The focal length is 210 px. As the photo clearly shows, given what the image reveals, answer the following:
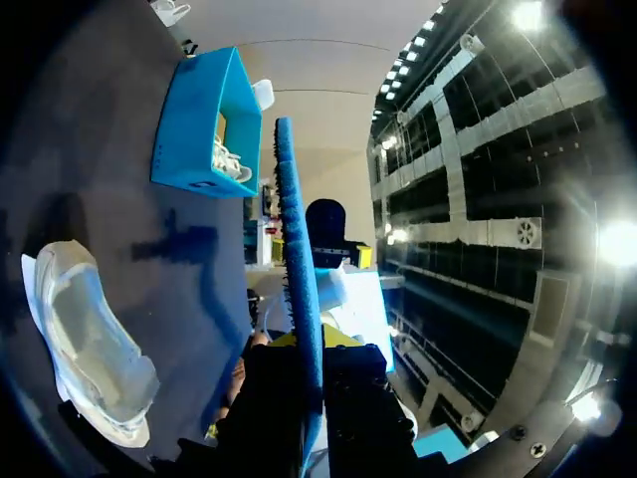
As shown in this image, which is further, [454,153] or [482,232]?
[454,153]

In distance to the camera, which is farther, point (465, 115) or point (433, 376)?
point (433, 376)

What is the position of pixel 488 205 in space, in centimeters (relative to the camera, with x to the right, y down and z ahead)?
(333.1, -74.2, 302.6)

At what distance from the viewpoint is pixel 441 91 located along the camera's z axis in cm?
349.3

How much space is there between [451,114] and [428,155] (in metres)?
1.357

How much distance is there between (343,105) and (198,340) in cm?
258.4

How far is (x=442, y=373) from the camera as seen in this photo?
151.90 inches

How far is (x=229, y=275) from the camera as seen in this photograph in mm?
761

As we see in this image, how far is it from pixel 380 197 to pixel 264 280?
5729mm

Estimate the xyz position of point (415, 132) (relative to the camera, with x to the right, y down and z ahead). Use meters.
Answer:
(2.813, -3.145, 4.895)

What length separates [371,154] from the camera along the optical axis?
667.9 cm

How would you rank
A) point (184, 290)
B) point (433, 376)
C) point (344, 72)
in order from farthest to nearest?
point (433, 376) > point (344, 72) > point (184, 290)

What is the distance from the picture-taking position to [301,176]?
2477 millimetres

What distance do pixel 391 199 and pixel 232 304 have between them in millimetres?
6525

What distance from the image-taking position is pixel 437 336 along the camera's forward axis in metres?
4.323

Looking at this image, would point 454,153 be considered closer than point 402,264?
Yes

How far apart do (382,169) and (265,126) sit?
5.369 m

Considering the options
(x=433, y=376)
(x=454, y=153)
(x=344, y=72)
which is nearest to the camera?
(x=344, y=72)

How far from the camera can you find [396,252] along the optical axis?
6355 mm

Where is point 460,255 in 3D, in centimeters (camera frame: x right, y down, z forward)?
(317.4, 25.2, 385.8)

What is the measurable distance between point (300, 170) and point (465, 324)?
14.699ft

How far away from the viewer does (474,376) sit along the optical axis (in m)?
2.890

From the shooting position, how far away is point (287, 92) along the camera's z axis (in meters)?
1.910
